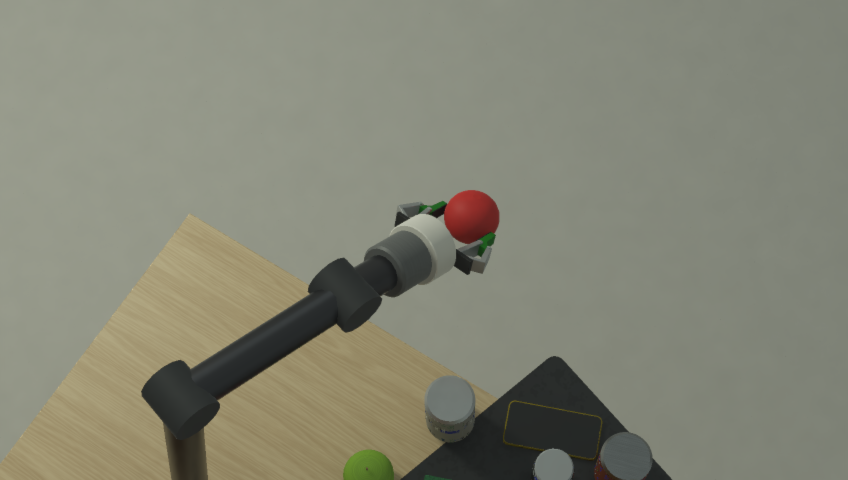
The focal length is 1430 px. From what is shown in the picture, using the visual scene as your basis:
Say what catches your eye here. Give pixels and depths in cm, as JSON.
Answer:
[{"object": "phone", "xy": [552, 430], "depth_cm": 214.8}]

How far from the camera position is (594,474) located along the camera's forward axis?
2.120 metres

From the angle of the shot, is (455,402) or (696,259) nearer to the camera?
(455,402)

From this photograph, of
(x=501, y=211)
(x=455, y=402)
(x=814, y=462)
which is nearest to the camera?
(x=455, y=402)

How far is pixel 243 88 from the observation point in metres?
3.234

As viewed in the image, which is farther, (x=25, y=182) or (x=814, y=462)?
(x=25, y=182)

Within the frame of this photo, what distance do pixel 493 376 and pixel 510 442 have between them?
821 mm

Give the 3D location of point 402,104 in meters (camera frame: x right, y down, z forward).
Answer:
(-0.048, -0.304, 3.209)

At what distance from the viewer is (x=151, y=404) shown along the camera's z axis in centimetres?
162.3

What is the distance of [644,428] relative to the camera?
9.557 ft

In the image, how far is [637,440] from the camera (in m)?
2.035

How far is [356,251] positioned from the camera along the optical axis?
3076mm

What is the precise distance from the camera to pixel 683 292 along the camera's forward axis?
9.917 ft

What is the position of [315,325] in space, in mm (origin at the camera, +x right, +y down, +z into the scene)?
(-128, 101, 1689)

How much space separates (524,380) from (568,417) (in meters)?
0.089

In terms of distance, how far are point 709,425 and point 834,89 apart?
839 mm

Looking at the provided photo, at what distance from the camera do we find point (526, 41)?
10.705ft

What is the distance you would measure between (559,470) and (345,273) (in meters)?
0.515
